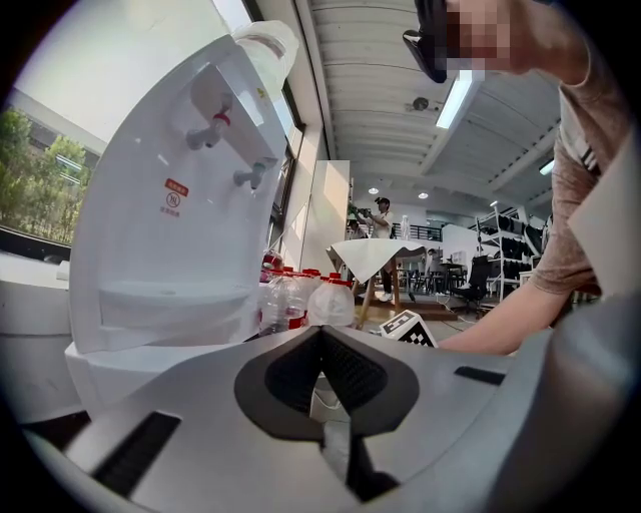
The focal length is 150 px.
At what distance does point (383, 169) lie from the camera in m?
2.484

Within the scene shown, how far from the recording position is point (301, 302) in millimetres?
897

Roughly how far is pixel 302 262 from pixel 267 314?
75.3 cm

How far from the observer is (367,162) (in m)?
2.565

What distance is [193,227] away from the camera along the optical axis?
177mm

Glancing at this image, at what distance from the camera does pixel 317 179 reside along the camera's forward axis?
1.554 metres

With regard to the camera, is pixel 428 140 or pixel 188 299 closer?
pixel 188 299

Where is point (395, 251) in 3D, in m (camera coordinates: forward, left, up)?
(0.667, -0.358, 0.017)

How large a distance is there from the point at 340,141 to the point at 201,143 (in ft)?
8.979

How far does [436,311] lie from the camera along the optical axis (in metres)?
1.793

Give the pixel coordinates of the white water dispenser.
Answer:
[180,201]

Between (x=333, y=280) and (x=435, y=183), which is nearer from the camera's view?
(x=333, y=280)

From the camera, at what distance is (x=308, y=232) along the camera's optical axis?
1497mm

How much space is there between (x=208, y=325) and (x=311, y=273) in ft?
2.963

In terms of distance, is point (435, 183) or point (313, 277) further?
point (435, 183)

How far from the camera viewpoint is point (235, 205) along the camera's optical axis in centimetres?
25.5

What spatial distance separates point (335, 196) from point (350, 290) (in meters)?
1.047

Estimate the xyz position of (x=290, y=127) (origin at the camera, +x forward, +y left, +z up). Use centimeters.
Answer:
(159.6, 35.9, 164.9)
